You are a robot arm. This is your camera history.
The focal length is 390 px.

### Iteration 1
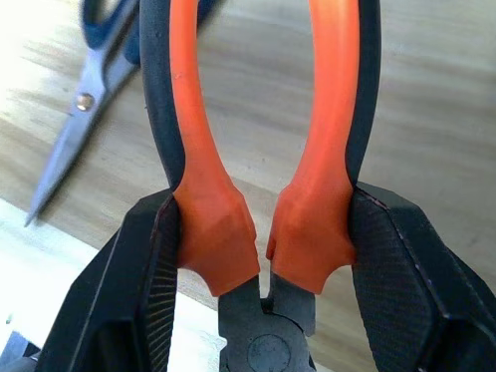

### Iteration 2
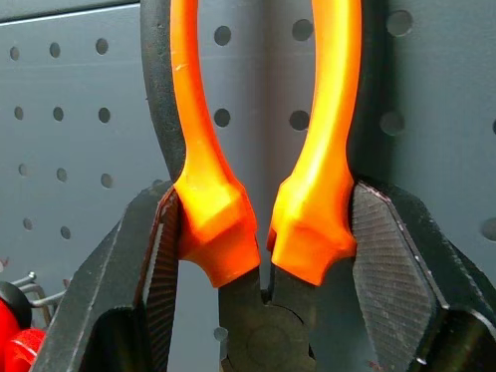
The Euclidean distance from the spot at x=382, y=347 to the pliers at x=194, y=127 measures 5.7 cm.
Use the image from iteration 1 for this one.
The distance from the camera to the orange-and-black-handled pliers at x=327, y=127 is 8.5 cm.
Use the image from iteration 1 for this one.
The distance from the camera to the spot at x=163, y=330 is 7.2 cm.
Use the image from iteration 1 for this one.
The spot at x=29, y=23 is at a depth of 23.6 cm.
